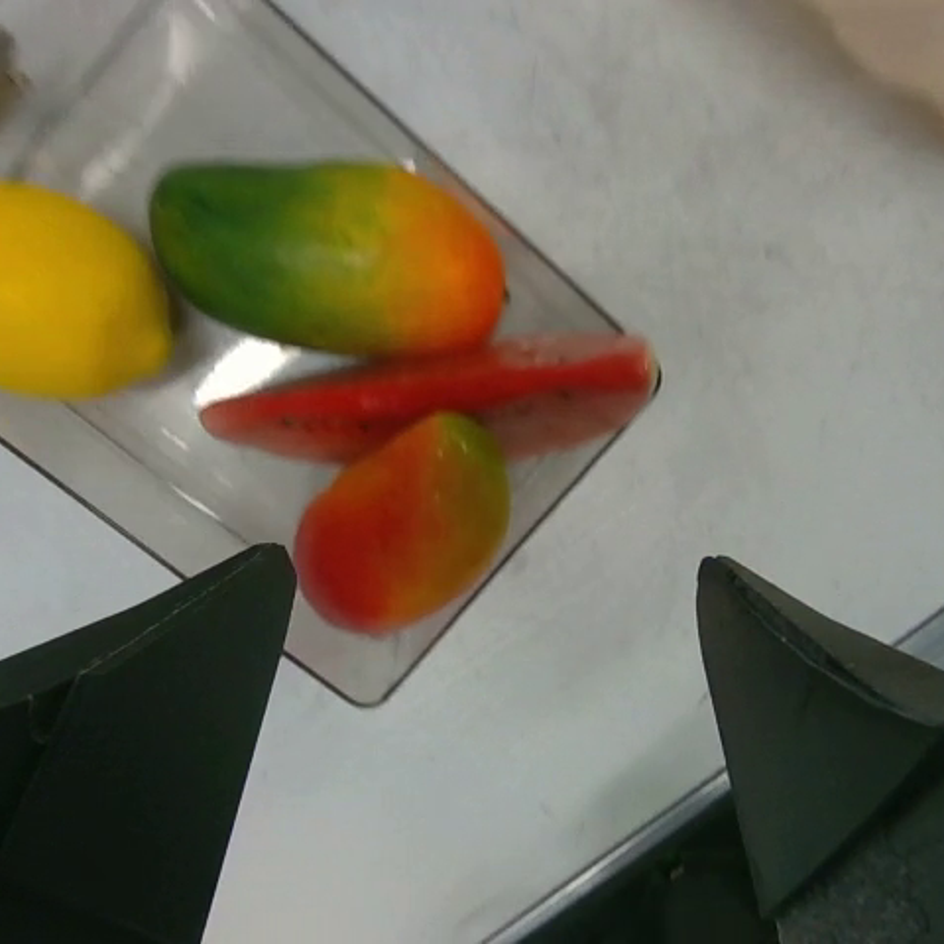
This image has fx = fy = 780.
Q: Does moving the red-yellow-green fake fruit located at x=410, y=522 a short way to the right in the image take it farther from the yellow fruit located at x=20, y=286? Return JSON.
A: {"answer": "yes"}
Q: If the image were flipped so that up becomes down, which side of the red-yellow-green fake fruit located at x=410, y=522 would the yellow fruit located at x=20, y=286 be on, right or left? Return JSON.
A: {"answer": "left"}
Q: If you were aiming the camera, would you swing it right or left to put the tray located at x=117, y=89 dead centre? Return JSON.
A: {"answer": "left"}
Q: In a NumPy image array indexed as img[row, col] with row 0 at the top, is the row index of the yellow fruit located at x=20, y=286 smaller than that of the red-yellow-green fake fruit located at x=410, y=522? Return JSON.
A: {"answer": "yes"}
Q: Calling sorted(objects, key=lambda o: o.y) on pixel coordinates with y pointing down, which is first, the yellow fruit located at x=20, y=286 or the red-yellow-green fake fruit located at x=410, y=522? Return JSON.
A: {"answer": "the yellow fruit"}
